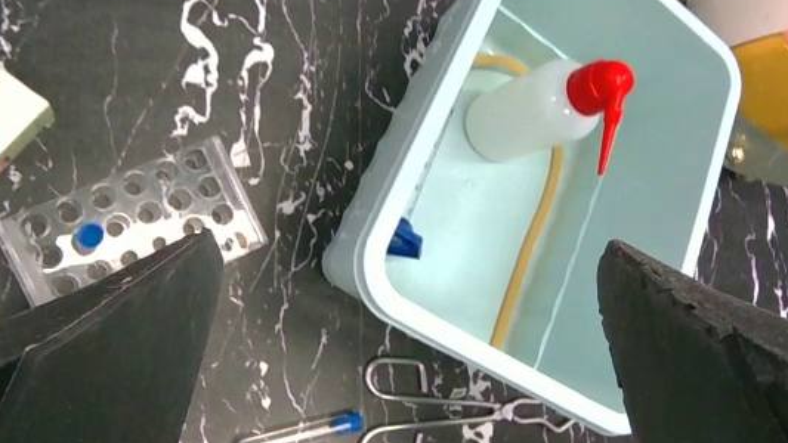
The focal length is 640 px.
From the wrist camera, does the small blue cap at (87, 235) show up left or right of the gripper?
left
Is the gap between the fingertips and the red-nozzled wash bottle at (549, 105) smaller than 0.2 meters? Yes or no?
no
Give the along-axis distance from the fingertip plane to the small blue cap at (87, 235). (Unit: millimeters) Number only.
94
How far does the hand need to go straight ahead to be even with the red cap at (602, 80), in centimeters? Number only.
22.3
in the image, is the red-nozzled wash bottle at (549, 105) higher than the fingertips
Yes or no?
yes
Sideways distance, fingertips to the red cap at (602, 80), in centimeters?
right: 12.2
